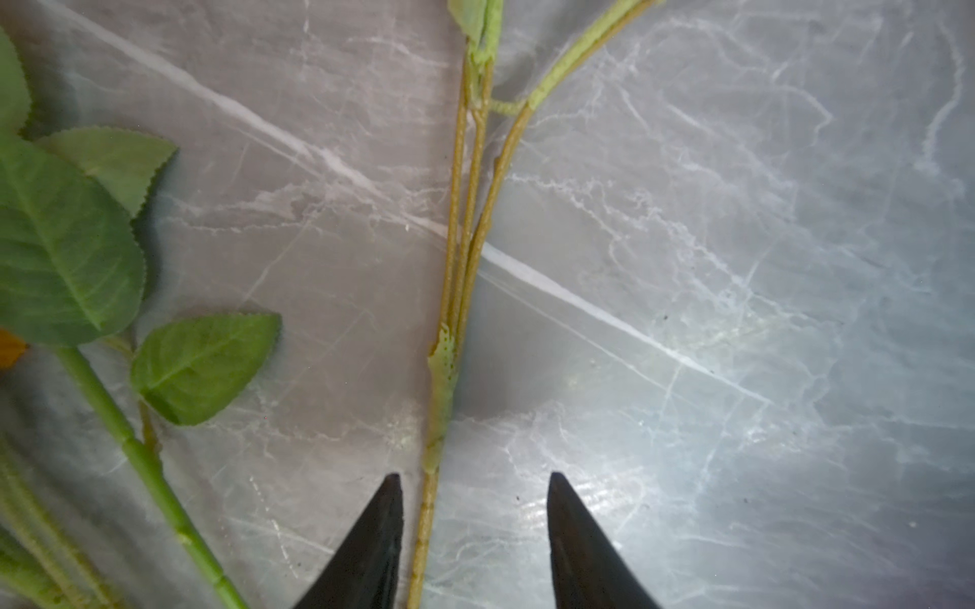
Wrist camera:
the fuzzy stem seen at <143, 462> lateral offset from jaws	left 0.11 m
